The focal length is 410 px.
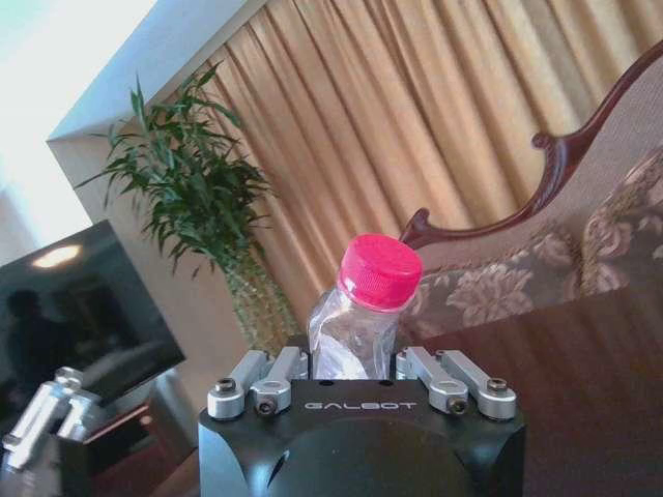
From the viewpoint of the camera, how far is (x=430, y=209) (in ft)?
7.68

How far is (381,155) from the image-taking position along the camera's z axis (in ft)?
7.84

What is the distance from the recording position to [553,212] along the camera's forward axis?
5.090ft

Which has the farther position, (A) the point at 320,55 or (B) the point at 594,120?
(A) the point at 320,55

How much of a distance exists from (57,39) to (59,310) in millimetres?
1382

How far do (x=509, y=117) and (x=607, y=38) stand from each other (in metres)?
0.49

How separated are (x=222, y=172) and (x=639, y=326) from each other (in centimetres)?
195.4

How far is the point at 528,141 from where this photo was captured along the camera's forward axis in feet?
6.56

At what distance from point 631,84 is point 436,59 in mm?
967

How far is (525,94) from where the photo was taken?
1.96 metres

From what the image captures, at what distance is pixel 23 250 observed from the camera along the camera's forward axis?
2.46 m

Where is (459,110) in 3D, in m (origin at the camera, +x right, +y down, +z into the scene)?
(0.700, -0.743, 2.131)

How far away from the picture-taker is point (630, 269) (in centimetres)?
123.8

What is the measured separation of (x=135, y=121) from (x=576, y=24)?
2.62m

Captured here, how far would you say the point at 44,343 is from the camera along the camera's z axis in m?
2.12

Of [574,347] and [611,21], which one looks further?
[611,21]

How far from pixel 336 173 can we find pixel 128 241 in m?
1.45

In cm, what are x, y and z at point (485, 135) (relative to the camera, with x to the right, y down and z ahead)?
(82.3, -60.2, 209.6)

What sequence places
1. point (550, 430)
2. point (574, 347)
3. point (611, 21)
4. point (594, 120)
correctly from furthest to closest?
point (611, 21), point (594, 120), point (574, 347), point (550, 430)

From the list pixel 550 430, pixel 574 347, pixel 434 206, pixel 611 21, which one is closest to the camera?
pixel 550 430

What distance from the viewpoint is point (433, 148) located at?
220.3cm

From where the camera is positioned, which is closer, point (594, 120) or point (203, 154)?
point (594, 120)

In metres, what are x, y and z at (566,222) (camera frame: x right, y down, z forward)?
(0.875, -0.105, 1.473)
